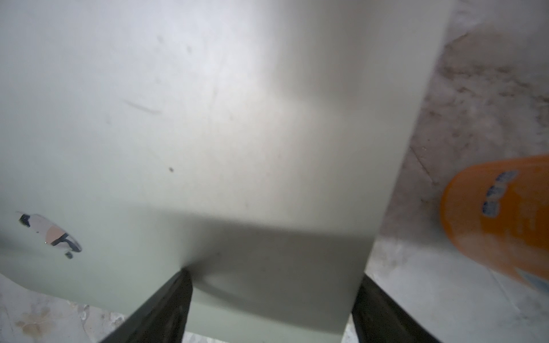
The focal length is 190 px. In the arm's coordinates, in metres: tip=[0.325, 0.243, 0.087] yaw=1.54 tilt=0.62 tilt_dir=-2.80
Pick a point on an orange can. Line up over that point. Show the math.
Orange can: pixel (494, 203)
Spot straight below the gripper: (292, 242)
Offset right in the picture: about 0.108 m
Offset up in the picture: about 0.036 m
Picture right, in the arm's axes = (cos(yaw), sin(yaw)) = (cos(1.54), sin(1.54)) = (0.031, 1.000)
Picture up, in the arm's axes = (-sin(yaw), cos(yaw)) = (-1.000, 0.031)
Move = offset right * picture right + offset up * picture up = 0.108 * (0.031, 1.000) + 0.036 * (-1.000, 0.031) = (-0.033, 0.109) m
Target = tip + move = (0.325, 0.243) + (-0.033, 0.109) = (0.292, 0.352) m
Length of the move = sqrt((-0.033)^2 + 0.109^2) = 0.114 m
Lined up before moving (within 0.02 m)? 0.114 >= 0.02, so no
